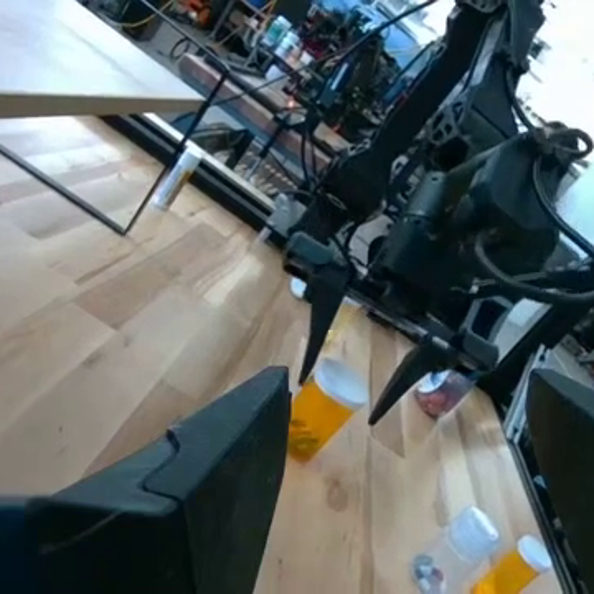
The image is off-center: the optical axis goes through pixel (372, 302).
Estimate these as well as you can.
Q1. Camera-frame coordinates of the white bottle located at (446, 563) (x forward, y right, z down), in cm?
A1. (37.4, 5.3, 18.4)

